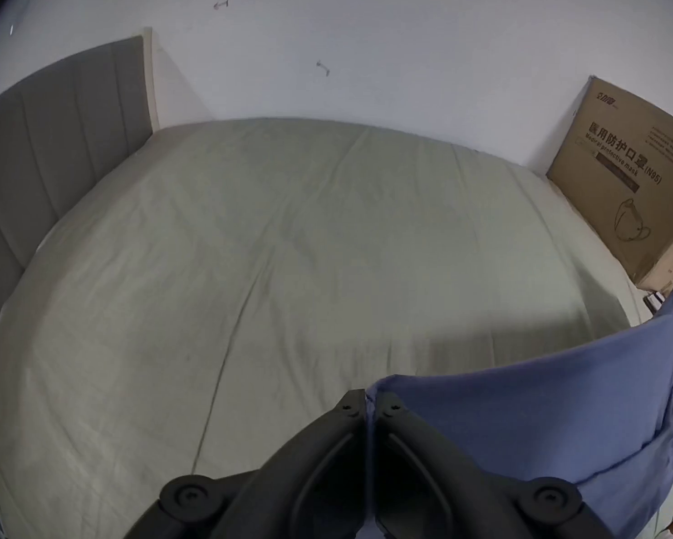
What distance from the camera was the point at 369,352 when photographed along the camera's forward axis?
0.238 metres

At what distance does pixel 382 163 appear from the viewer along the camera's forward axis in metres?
0.526

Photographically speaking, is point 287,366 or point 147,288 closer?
point 287,366

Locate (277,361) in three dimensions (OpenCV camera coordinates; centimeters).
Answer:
(-5.7, 8.4, 22.6)

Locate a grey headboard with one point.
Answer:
(29,158)

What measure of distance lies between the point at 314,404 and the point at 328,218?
0.256 metres

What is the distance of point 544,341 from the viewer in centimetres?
25.0

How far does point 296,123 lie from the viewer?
68.2 cm

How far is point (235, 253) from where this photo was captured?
1.028 feet

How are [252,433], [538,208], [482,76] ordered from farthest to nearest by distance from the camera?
[482,76] → [538,208] → [252,433]

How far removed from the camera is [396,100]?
680 mm

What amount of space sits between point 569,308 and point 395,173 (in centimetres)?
41.7

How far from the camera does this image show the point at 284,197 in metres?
0.402

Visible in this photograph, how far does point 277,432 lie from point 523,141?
3.575ft

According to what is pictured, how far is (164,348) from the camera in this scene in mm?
221

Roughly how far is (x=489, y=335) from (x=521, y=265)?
0.175 m

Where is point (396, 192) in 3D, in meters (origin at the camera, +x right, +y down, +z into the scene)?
(0.107, -0.141, 0.445)

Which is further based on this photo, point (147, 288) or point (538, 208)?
point (538, 208)
